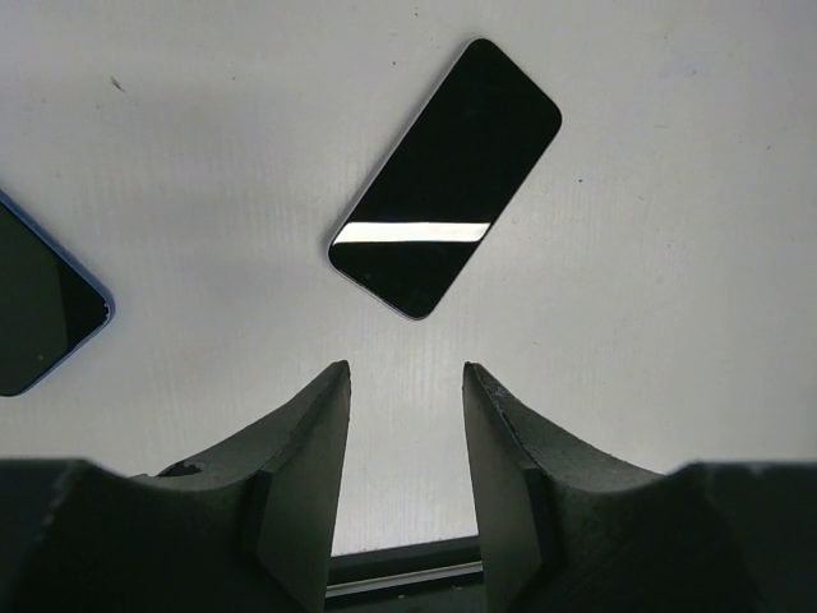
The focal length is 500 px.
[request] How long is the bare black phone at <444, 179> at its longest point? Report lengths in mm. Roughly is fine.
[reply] approximately 143 millimetres
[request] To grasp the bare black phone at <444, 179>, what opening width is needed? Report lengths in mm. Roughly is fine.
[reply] approximately 68 millimetres
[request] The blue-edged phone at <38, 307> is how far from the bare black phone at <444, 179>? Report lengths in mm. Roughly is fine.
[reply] approximately 208 millimetres
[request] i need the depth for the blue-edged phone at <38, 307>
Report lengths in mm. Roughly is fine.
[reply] approximately 232 millimetres
